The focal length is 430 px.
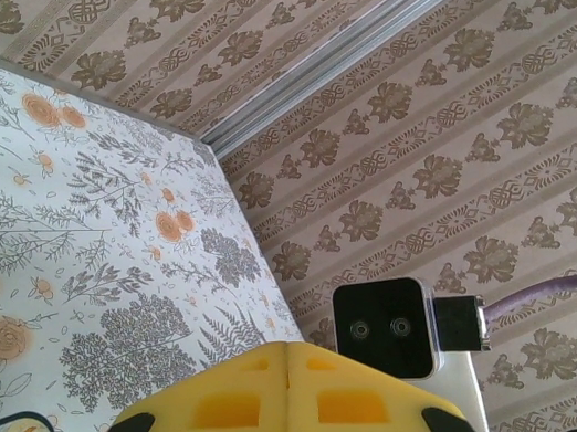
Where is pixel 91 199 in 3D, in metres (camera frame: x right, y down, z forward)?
(-0.194, -0.016, 0.418)

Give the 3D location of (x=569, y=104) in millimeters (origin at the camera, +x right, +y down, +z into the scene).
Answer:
(383, -152, 585)

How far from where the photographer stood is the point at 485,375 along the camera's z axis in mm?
603

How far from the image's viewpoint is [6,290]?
0.974ft

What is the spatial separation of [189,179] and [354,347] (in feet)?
1.556

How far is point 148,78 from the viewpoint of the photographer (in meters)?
0.576

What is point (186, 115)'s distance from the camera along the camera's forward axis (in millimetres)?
698

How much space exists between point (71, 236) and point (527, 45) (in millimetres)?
638

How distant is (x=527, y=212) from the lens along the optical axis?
1.957 ft

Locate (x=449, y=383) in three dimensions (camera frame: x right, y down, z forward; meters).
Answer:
(0.062, 0.065, 0.169)

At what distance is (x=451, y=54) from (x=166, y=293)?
0.536m

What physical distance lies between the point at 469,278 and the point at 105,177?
50.0 centimetres

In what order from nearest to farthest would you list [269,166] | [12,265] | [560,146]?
1. [12,265]
2. [560,146]
3. [269,166]

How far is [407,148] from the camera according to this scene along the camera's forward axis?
0.666m

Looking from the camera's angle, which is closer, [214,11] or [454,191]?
[214,11]

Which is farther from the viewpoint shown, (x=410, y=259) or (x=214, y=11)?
(x=410, y=259)

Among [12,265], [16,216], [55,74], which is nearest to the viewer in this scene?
[12,265]

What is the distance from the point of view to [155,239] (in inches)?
18.70

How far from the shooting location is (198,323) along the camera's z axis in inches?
18.20

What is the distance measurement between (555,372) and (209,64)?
0.628 metres

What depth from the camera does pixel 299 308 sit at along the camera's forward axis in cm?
71.7

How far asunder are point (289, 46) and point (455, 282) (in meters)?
0.432

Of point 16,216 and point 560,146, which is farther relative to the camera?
point 560,146
